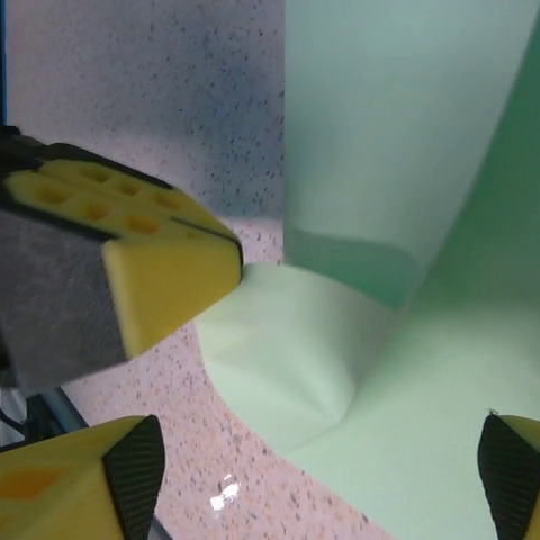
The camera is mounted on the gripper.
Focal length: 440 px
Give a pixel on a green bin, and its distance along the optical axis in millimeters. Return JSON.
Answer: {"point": null, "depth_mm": null}
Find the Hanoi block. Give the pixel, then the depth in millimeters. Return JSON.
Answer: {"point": null, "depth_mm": null}
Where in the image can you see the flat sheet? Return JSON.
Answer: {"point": [482, 338]}
